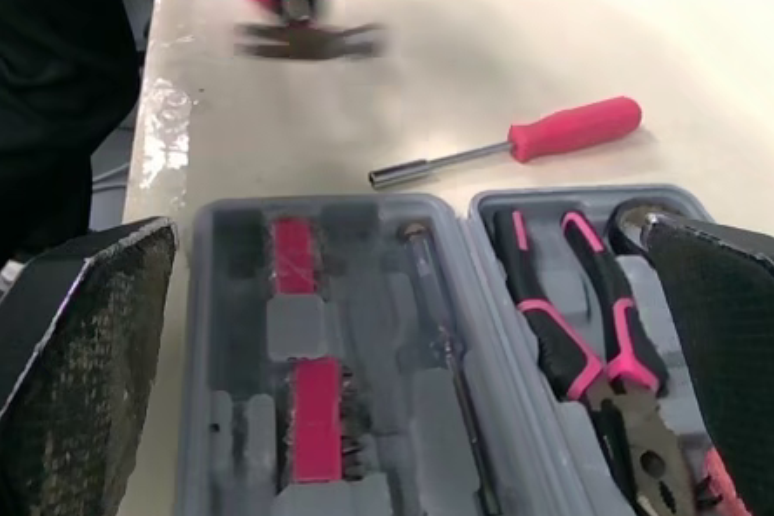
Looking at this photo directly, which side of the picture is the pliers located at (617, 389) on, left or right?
right

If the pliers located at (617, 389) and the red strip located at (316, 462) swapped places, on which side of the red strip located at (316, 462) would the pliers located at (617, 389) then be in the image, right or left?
left

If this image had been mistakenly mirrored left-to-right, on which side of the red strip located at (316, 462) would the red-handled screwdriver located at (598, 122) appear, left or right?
left

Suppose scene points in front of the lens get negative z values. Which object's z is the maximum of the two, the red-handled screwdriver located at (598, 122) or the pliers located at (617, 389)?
the pliers

